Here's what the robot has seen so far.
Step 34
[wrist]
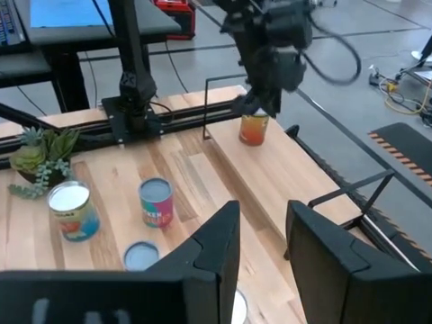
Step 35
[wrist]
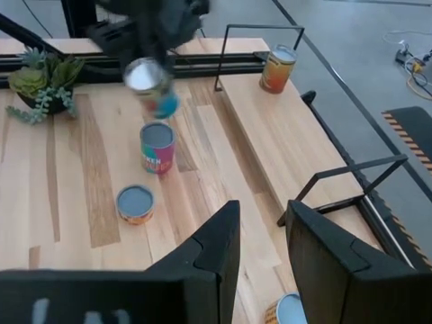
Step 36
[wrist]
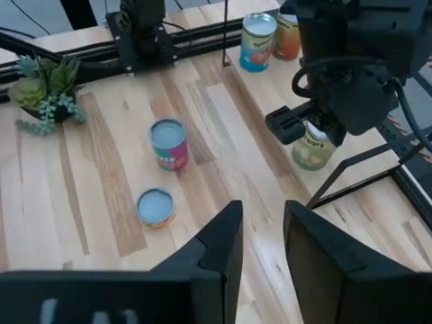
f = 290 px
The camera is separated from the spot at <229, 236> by 75 mm.
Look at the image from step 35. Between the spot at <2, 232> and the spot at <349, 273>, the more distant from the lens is the spot at <2, 232>.
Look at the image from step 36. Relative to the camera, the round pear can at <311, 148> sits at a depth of 481 mm.
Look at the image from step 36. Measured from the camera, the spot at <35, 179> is 565 mm away.
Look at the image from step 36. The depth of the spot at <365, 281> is 52 mm.
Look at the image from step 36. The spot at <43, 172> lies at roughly 573 mm from the camera.
